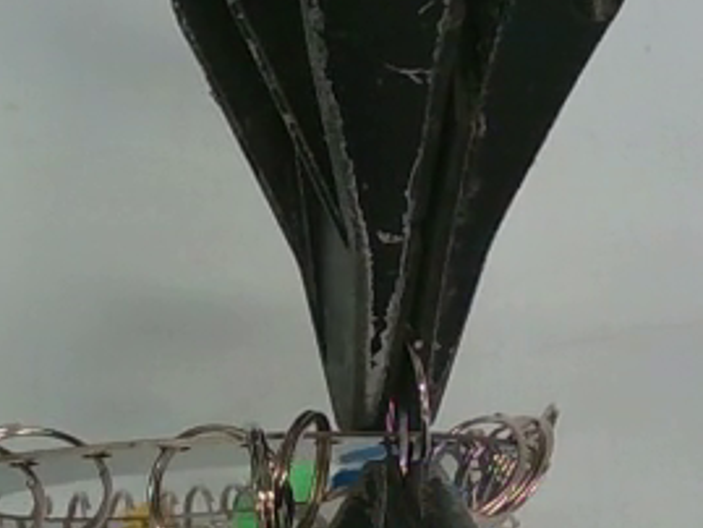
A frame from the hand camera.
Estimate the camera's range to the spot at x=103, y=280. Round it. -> 42 centimeters
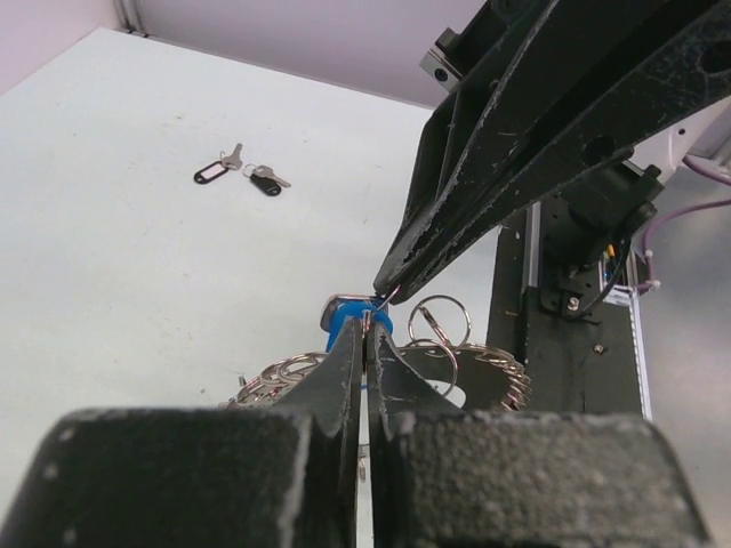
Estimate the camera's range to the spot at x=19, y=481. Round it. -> 34 centimeters
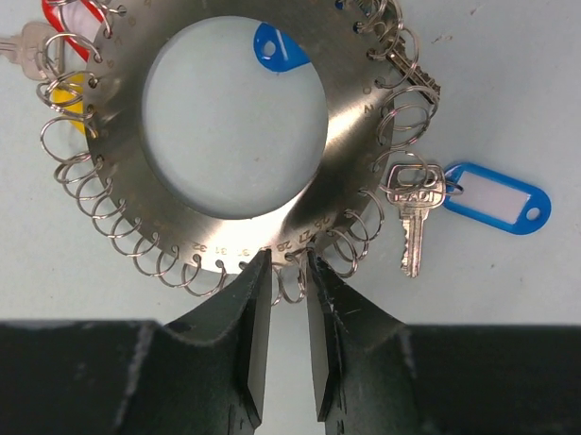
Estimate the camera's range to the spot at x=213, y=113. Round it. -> 17 centimeters
